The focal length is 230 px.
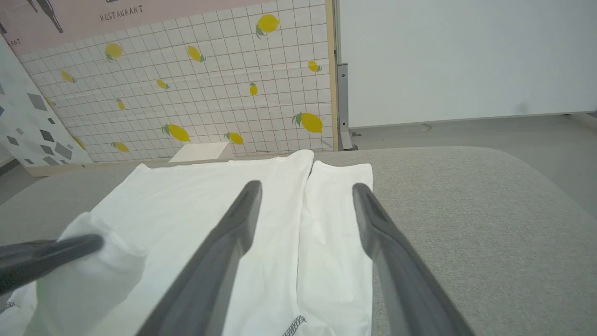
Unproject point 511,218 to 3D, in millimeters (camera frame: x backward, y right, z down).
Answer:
(-259, 246, 59)

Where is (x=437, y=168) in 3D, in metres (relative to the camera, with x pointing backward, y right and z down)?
(-0.351, 0.214, 0.002)

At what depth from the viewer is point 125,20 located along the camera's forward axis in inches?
29.59

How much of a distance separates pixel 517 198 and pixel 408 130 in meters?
0.882

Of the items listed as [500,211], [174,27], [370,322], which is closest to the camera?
[370,322]

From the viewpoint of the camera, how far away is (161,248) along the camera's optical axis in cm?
28.4

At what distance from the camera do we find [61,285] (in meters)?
0.124

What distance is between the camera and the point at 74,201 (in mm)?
408

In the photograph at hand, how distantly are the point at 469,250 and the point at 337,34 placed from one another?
849mm

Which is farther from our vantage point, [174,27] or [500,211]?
[174,27]

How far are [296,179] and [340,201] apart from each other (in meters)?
0.086

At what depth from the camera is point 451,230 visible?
25.5 centimetres

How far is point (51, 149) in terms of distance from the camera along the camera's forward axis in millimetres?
1140

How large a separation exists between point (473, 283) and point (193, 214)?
13.21 inches

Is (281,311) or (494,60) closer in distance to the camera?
(281,311)

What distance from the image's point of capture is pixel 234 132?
0.974 metres

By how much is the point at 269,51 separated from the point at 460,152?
650 mm

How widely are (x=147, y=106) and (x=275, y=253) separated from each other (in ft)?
3.213

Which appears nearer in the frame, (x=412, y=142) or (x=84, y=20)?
(x=84, y=20)

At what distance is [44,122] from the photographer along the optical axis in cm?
103.7

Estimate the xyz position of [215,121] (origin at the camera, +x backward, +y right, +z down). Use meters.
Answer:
(-0.951, -0.345, -0.192)

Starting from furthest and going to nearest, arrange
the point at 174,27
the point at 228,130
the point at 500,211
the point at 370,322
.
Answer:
the point at 228,130 > the point at 174,27 > the point at 500,211 > the point at 370,322

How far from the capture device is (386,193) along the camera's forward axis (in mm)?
316
